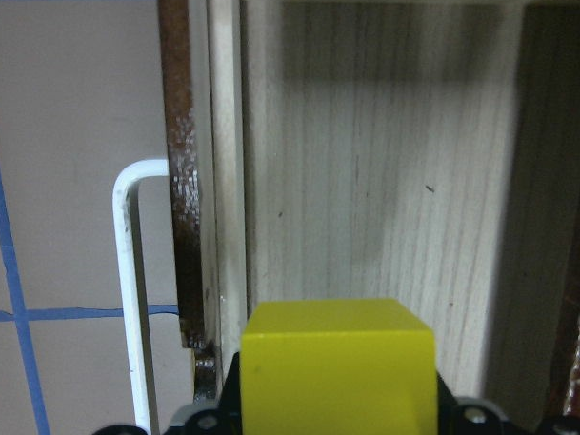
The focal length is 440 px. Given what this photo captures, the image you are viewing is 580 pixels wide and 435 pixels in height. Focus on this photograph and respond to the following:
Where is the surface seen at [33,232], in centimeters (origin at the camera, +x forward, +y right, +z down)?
(34.3, -19.8, 1.2)

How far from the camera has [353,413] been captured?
0.115m

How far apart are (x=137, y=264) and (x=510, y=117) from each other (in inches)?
7.43

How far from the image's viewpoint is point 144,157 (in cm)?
33.3

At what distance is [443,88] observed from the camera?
20.9 centimetres

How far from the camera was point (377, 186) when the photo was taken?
220 millimetres

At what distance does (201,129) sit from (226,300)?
7.7 cm

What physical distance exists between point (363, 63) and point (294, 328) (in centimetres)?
13.5

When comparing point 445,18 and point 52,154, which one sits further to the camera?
point 52,154

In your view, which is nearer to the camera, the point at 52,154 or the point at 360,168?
the point at 360,168

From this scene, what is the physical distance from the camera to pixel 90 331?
368 millimetres

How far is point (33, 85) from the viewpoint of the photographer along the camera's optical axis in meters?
0.314

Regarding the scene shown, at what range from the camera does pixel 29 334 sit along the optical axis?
365 mm

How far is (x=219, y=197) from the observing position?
0.585 feet

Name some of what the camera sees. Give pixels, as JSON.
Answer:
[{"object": "thin white wire handle", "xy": [128, 272]}]

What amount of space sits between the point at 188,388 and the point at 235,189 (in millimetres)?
274

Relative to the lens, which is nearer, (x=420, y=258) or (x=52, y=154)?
(x=420, y=258)

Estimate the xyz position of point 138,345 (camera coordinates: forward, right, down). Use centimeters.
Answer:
(20.6, -7.0, 5.9)
